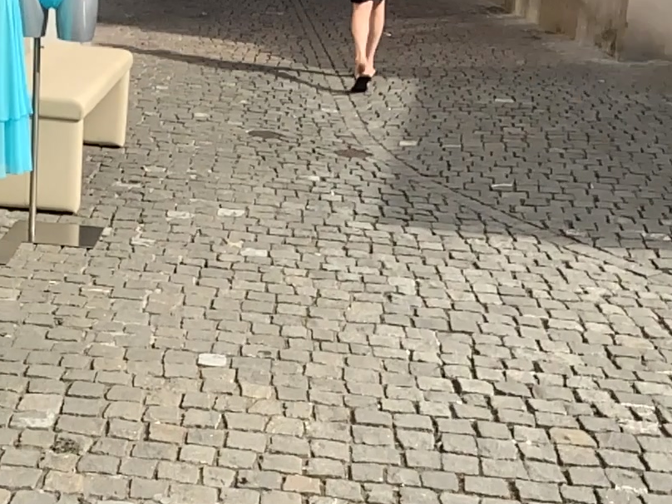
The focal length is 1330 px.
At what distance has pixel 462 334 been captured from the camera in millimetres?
4399

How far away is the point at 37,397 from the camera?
3.53 m

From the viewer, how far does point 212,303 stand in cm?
445

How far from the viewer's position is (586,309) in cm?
480

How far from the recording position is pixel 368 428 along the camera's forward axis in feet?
11.8

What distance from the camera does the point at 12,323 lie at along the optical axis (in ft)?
13.3
